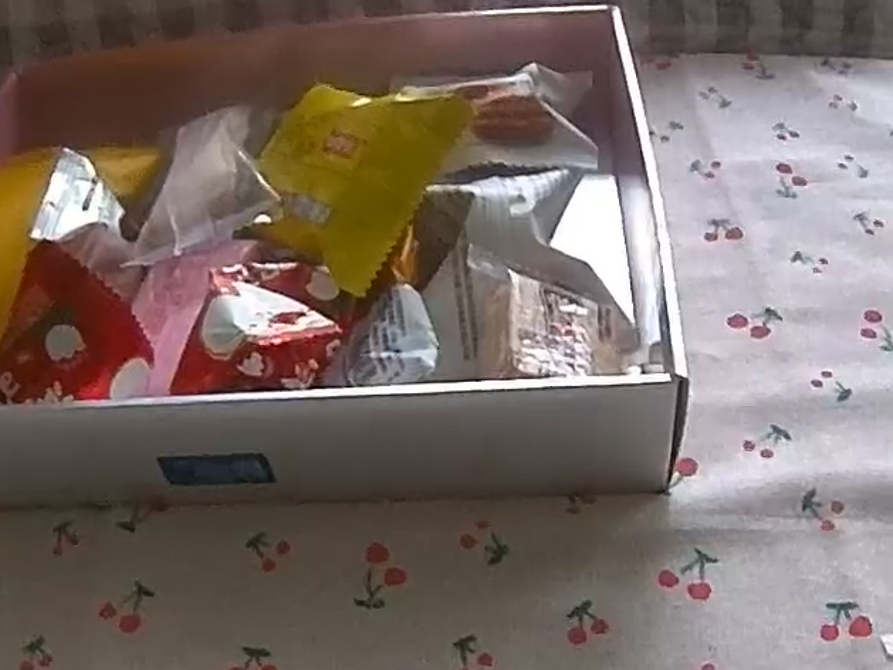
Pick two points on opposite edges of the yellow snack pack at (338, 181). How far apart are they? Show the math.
True size ≈ 5.4 cm
Edges: (298, 251), (389, 96)
Size in the image = √((389 − 298)² + (251 − 96)²) = 180 px
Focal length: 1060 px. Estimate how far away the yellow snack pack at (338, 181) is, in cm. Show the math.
Distance = focal length × true size / size in the image = 1060 × 5.4 / 180 = 31.8 cm
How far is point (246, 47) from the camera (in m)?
0.395
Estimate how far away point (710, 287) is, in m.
0.340
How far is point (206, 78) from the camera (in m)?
0.402
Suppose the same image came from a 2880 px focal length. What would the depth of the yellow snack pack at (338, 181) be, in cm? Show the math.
Distance = focal length × true size / size in the image = 2880 × 5.4 / 180 = 86.4 cm
